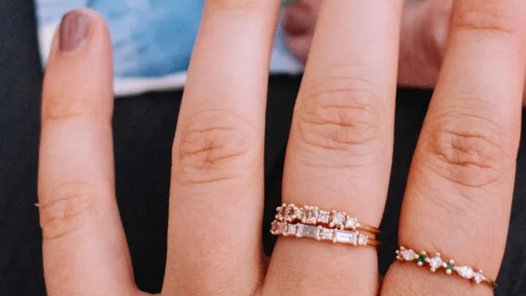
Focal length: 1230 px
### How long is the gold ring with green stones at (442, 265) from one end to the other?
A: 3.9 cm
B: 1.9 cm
B: 1.9 cm

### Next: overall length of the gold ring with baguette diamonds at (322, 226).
1.9 cm

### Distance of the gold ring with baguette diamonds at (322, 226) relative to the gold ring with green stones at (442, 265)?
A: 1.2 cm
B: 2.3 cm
B: 2.3 cm

